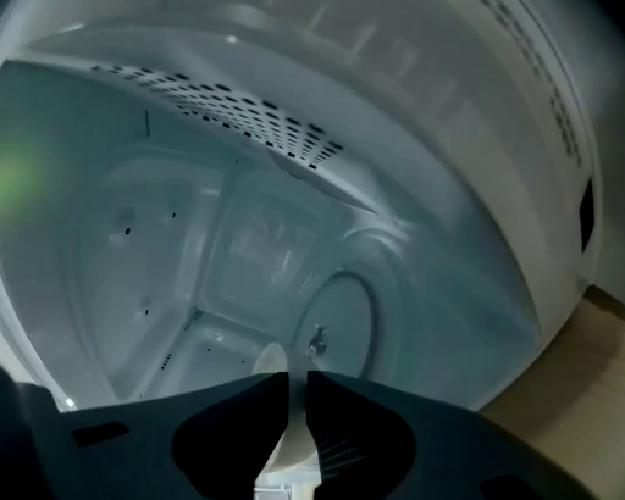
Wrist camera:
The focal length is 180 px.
Operator: Please give distance of the round turntable @ [339, 320] from point [255, 317]. Report lengths in cm.
Robot: 20.1 cm.
Operator: From where the camera stands, is point [193, 343] or point [383, 295] closer?
Robot: Point [383, 295].
Operator: Does the round turntable @ [339, 320] appear closer to the camera than point [255, 317] in this picture? Write 1 for yes and 0 for no.
Robot: 1
Operator: how far point [383, 295] from point [326, 355]
Report lengths in cm.
Robot: 9.2 cm.
